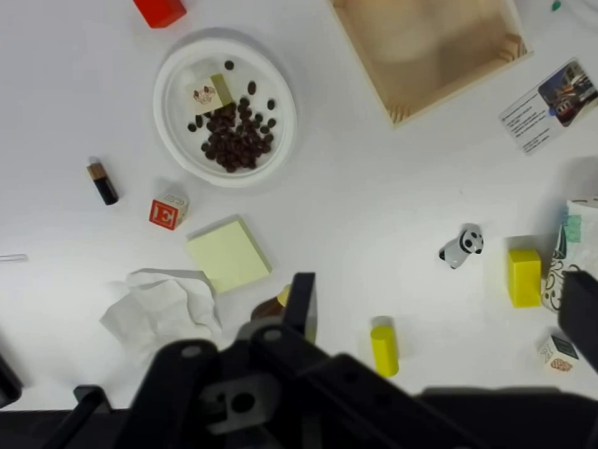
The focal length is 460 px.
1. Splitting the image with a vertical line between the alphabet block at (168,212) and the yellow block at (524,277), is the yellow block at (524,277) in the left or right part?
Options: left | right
right
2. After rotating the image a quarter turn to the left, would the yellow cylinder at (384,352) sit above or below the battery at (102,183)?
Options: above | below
above
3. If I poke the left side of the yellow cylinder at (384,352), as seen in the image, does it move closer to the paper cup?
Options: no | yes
yes
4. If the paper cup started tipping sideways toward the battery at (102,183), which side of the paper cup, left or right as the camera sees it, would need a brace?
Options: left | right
left
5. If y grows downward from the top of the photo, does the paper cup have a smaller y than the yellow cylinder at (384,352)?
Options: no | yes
yes
